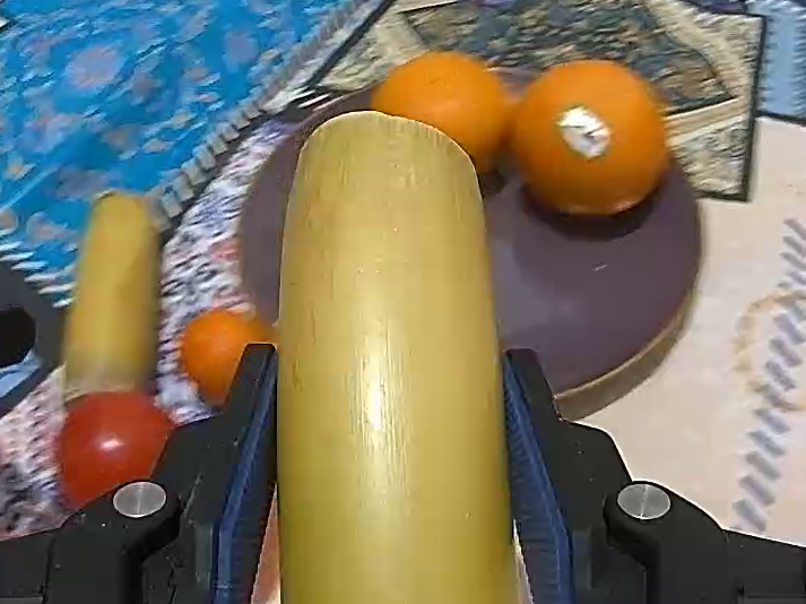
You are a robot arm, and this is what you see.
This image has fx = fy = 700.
### Which of the small orange seen at (588, 137) or the red tomato seen at (111, 438) would come nearer the other if slid rightward in the camera's view?
The red tomato.

### As a shutter curtain closes across the frame starting from the right, which is hidden last, the red tomato seen at (111, 438) or the small orange seen at (588, 137)?
The red tomato.

